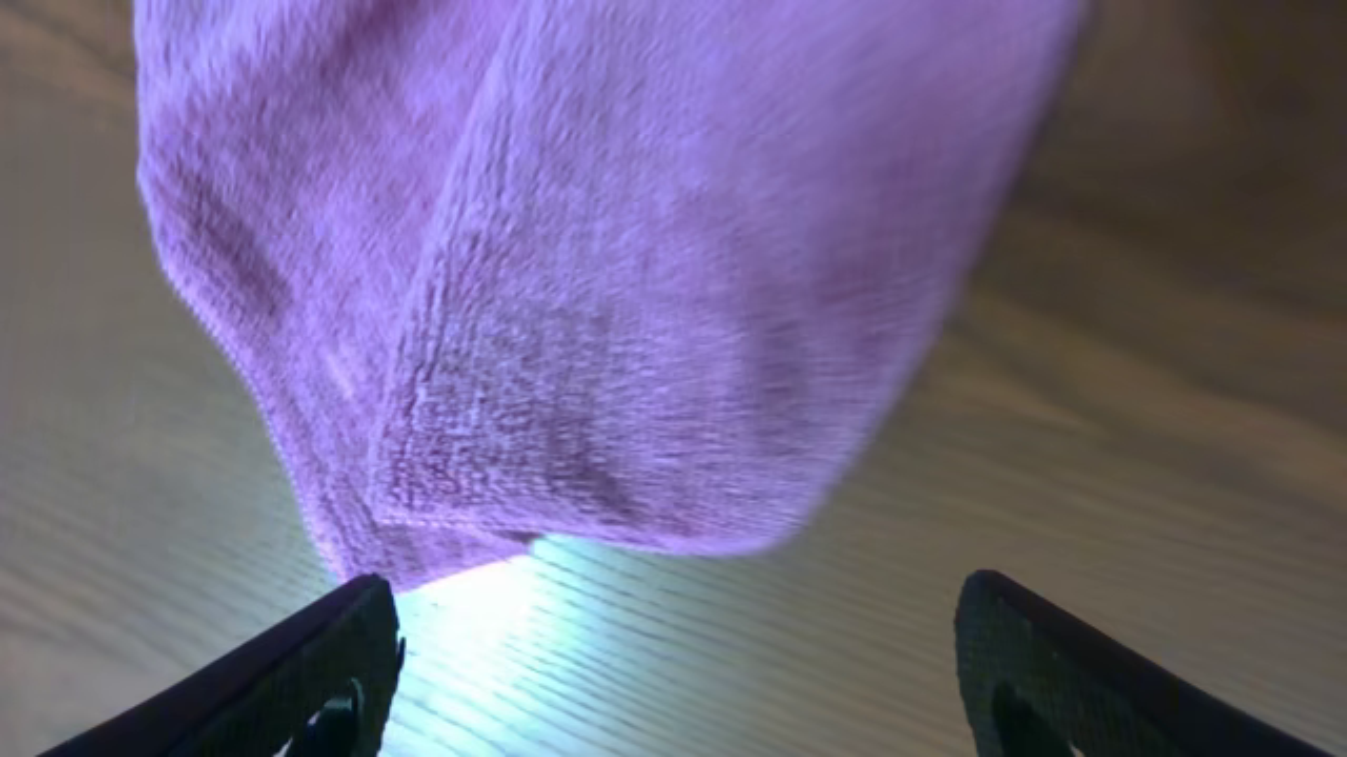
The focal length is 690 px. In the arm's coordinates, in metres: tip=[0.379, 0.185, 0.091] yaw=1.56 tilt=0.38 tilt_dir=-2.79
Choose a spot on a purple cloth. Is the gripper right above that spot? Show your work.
Purple cloth: at (569, 234)
Where the gripper would land: (719, 473)
Gap right in the picture: about -0.043 m
Gap up in the picture: about 0.068 m
Picture right, in the arm's axes = (cos(yaw), sin(yaw)) = (cos(1.56), sin(1.56)) = (0.011, 1.000)
Picture up, in the arm's axes = (-sin(yaw), cos(yaw)) = (-1.000, 0.011)
Move = gap right * picture right + gap up * picture up = -0.043 * (0.011, 1.000) + 0.068 * (-1.000, 0.011) = (-0.068, -0.042) m
Goal = tip + move = (0.379, 0.185) + (-0.068, -0.042) = (0.311, 0.143) m
Length of the move = sqrt((-0.068)^2 + (-0.042)^2) = 0.080 m
Lined up (within 0.02 m)? 0.080 >= 0.02, so no
